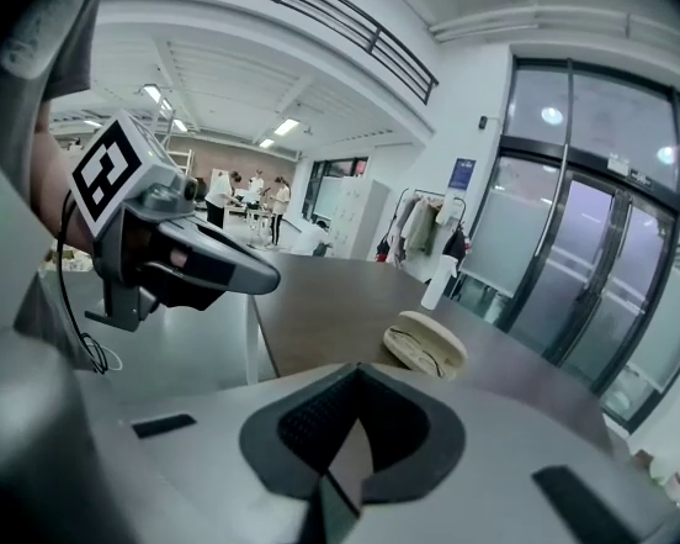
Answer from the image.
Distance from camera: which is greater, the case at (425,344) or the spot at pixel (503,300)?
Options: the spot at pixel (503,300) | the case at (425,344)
the spot at pixel (503,300)
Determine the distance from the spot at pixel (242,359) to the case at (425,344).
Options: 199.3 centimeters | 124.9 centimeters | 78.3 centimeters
124.9 centimeters
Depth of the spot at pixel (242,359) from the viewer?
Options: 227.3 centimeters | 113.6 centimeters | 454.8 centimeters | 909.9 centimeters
113.6 centimeters
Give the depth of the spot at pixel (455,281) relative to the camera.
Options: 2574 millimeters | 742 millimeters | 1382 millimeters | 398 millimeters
2574 millimeters
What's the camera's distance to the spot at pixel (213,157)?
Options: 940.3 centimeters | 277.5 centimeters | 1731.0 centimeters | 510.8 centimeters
510.8 centimeters
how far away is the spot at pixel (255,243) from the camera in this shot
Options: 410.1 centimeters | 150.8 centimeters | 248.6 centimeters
410.1 centimeters
